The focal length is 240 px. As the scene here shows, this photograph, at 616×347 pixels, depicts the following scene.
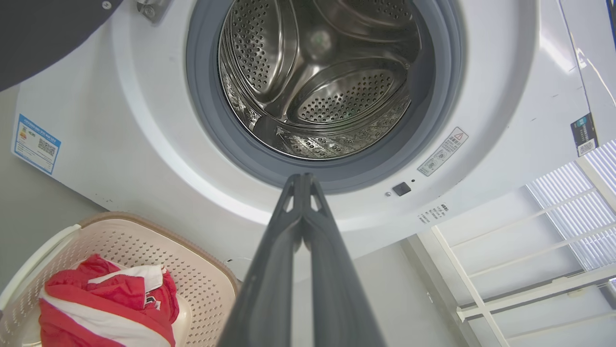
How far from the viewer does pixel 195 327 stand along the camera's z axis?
45.8 cm

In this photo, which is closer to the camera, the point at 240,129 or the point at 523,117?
the point at 523,117

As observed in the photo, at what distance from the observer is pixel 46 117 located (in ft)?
1.106

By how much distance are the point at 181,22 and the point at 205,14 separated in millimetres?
32

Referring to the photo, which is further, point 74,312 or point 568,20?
point 74,312

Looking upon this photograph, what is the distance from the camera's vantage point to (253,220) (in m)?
0.433

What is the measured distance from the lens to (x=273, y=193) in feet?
1.366

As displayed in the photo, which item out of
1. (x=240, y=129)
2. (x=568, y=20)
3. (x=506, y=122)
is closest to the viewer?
(x=568, y=20)

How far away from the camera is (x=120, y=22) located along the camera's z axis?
0.867ft

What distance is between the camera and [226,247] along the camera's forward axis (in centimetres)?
49.8

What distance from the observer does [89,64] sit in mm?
283

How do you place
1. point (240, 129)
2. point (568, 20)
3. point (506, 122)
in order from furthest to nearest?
point (240, 129), point (506, 122), point (568, 20)

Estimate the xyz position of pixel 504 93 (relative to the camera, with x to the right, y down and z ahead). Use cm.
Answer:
(23.8, -8.9, 28.1)

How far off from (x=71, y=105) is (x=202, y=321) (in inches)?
17.16

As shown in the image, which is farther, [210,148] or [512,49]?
[210,148]

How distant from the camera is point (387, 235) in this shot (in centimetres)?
43.3

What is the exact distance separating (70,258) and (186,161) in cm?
24.1

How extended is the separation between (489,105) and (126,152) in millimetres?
520

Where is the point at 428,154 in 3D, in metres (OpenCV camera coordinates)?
(0.176, -0.017, 0.348)

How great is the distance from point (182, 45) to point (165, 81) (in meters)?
0.058

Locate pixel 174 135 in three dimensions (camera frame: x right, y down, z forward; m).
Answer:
(-0.205, -0.047, 0.362)

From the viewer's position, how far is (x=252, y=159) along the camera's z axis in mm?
383

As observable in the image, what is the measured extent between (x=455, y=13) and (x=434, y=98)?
92 mm
